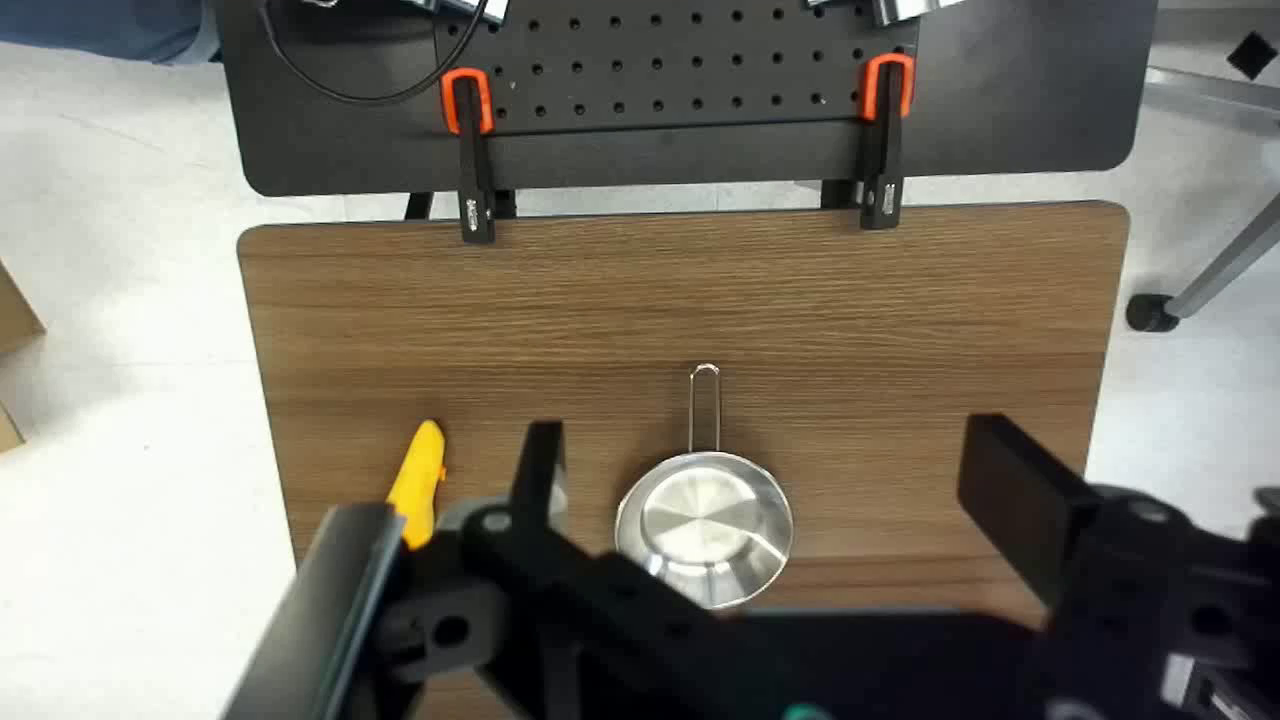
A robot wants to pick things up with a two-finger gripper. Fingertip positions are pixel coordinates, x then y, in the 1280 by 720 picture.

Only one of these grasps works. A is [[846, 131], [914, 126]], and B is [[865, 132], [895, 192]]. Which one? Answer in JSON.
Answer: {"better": "A", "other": "too_narrow"}

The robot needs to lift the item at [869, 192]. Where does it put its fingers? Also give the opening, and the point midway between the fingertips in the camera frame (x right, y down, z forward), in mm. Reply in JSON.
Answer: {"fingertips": [[848, 143], [910, 143]], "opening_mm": 39, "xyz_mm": [152, -141, 471]}

